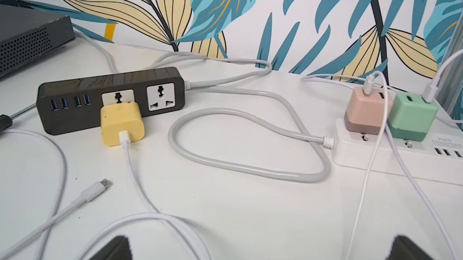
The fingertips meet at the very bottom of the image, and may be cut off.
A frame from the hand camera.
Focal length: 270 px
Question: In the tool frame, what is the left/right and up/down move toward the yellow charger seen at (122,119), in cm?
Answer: Left: 16 centimeters, then down: 7 centimeters.

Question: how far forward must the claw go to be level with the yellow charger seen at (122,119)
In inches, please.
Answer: 8 inches.

